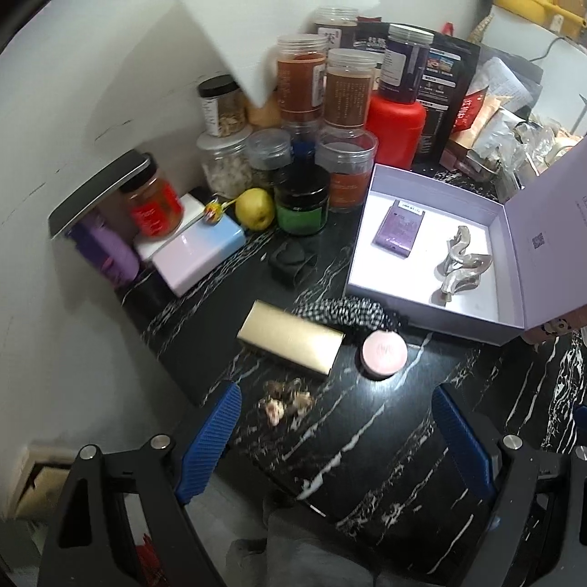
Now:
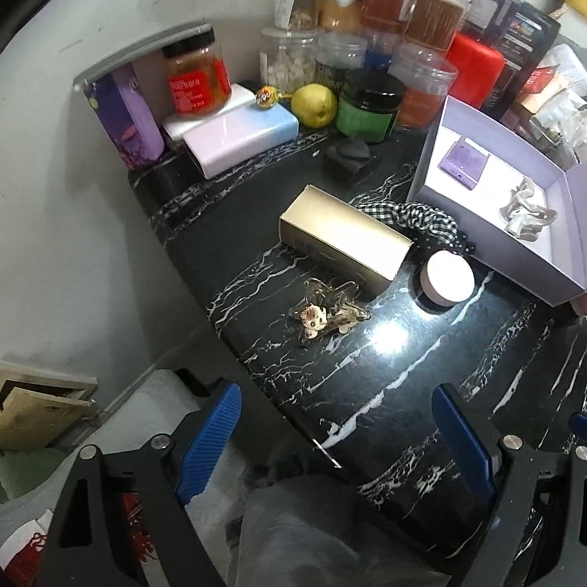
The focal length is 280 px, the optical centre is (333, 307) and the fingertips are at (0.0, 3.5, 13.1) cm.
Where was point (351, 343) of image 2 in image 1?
[309, 420]
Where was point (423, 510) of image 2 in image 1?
[393, 538]
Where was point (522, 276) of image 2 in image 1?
[460, 331]
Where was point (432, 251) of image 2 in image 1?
[366, 334]
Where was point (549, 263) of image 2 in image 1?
[481, 316]
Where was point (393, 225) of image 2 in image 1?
[327, 323]
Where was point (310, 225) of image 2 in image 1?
[260, 339]
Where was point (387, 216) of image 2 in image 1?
[321, 317]
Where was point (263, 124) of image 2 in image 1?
[214, 241]
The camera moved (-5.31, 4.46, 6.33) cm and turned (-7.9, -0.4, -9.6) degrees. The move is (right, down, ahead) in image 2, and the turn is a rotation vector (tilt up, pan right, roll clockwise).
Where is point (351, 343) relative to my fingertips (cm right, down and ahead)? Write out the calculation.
In image 1: (309, 420)
Lens distortion: small
Corrected for the turn = (309, 420) rotated by (7.9, 0.4, 9.6) degrees = (297, 372)
Shift in x = 297 − 351 = -54 px
Pixels from centre = 297 − 333 = -36 px
Depth = (focal length × move right − pixels from centre × move ahead) ÷ shift = (280 × (-5.31) − (-36) × 6.33) ÷ (-54) = (-1486.8 − (-227.88)) ÷ (-54) = -1258.92 ÷ (-54) = 23.3 cm
Right of the camera = (x − centre x) × depth ÷ focal length = (351 − 333) × 23.3 ÷ 280 = 1.5 cm
Down from the camera = (y − centre y) × depth ÷ focal length = (343 − 307) × 23.3 ÷ 280 = 3.0 cm
Offset = (right, down, depth) − fingertips = (1.5, 3.0, 23.3) − (0.0, 3.5, 13.1) = (1.5, -0.5, 10.2) cm
Is that point where the fingertips would close? no
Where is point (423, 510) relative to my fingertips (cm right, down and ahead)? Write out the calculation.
In image 1: (393, 538)
Lens distortion: too large to triangulate
Depth by eye ≈ 18.8 cm
Right of the camera ≈ 7.9 cm
Down from the camera ≈ 17.8 cm
Offset = (right, down, depth) − fingertips = (7.9, 17.8, 18.8) − (0.0, 3.5, 13.1) = (7.9, 14.3, 5.7) cm
Is that point where the fingertips would close? no
